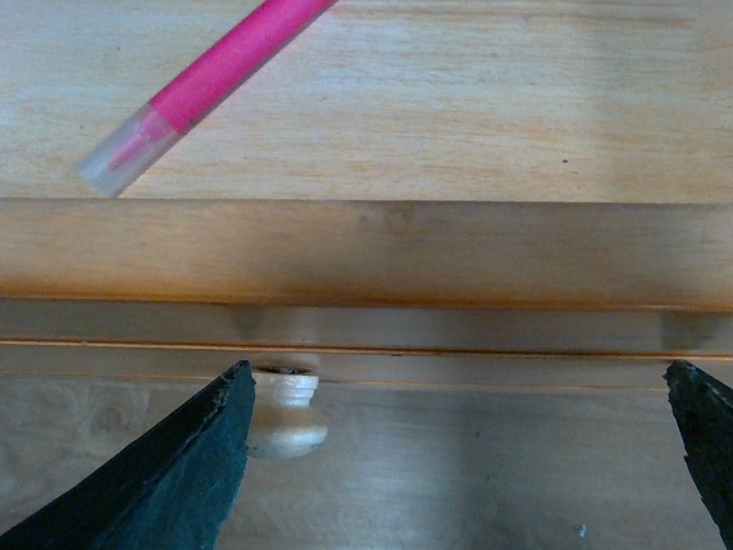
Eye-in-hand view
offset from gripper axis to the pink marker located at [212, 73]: Left by 3.3in / up by 1.4in.
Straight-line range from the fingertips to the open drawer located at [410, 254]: 1.5in.
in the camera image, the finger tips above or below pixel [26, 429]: Above.
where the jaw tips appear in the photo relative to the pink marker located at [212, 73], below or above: Below.
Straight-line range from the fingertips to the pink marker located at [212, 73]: 6.0in.
